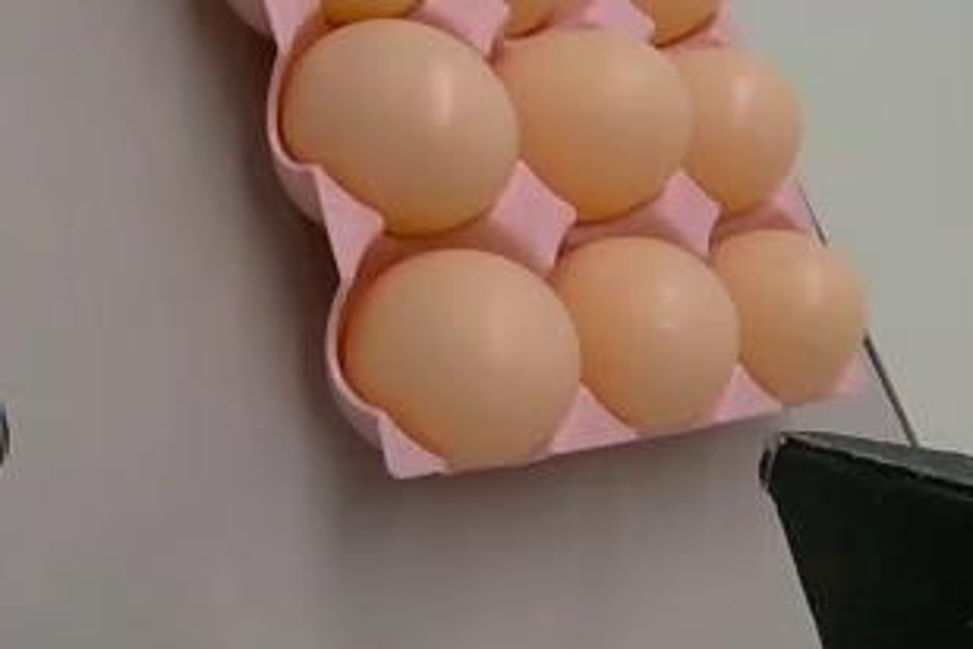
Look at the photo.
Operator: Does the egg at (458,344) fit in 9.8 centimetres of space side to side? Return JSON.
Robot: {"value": true}
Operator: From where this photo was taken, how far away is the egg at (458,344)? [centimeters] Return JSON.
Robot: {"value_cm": 21.1}
